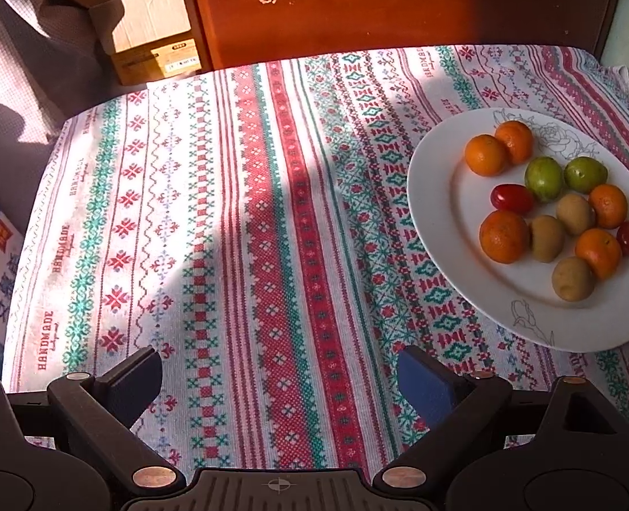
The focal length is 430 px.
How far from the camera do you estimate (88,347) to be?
22.8 centimetres

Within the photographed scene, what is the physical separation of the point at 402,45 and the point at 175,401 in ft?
1.195

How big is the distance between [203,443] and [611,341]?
9.27 inches

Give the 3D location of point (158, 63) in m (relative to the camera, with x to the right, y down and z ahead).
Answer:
(-0.201, -0.254, 0.495)

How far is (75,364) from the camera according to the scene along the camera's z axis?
0.221 meters

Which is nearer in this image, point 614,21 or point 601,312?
point 601,312

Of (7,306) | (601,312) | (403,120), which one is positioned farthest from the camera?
(7,306)

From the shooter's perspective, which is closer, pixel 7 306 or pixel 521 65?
pixel 521 65

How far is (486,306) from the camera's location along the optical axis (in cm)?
21.9

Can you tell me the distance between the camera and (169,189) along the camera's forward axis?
0.299 metres

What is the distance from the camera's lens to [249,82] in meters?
0.348

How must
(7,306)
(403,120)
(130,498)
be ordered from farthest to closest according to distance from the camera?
(7,306) → (403,120) → (130,498)

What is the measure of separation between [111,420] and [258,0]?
1.176 feet

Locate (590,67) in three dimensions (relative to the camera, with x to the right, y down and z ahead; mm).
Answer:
(314, -207, 371)

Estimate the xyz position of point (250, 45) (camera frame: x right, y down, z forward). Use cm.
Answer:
(-5.7, -19.5, 36.1)

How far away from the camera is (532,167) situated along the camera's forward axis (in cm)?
26.2

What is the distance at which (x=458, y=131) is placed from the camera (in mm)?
300

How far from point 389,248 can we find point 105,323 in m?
0.182

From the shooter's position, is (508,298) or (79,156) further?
(79,156)

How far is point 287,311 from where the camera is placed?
24.2 cm

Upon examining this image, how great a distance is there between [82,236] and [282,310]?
160 millimetres

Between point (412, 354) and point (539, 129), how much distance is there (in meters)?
0.266

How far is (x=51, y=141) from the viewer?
0.450 metres
